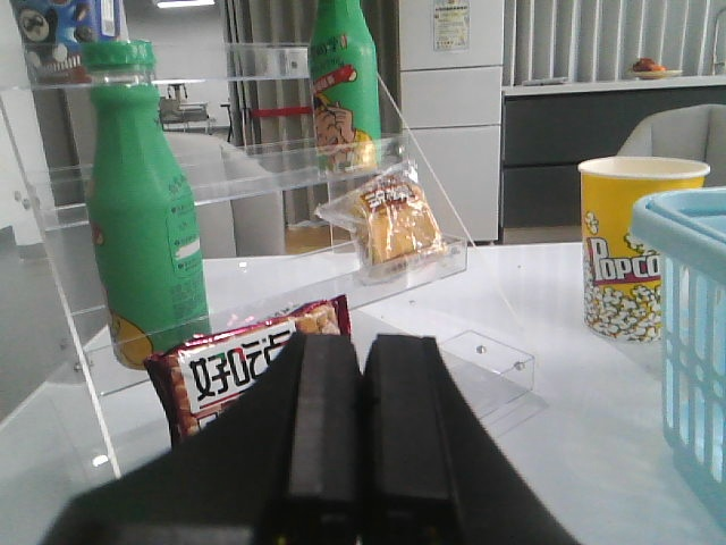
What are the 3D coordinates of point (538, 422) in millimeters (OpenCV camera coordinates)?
(145, 146, 465)

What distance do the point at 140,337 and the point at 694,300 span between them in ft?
1.146

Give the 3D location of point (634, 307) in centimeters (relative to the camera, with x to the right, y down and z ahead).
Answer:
(27.8, 6.1, 57.6)

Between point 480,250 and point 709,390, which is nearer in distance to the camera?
point 709,390

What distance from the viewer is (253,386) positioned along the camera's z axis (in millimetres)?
91

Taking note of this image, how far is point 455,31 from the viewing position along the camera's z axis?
3202 mm

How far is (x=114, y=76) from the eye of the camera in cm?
33.4

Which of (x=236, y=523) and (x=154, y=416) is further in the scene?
(x=154, y=416)

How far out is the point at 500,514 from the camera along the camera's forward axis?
67 millimetres

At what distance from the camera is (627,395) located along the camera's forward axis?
49.6cm

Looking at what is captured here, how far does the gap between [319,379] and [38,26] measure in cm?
45.4

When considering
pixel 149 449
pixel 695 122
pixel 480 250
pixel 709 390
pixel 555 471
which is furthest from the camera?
pixel 695 122

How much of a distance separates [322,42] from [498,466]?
1.637ft

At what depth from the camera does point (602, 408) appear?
0.481m

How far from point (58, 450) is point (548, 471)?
15.44 inches

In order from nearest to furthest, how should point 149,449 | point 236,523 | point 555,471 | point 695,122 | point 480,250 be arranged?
point 236,523 → point 555,471 → point 149,449 → point 480,250 → point 695,122

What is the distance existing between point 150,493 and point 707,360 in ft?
1.196

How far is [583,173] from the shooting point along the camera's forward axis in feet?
1.906

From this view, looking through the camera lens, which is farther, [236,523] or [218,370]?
[218,370]

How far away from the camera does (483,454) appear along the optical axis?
0.078m

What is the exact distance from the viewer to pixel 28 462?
0.451m

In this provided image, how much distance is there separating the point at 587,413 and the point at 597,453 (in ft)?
0.172

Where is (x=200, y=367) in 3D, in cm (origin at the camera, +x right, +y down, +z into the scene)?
(-10.0, 7.3, 34.2)
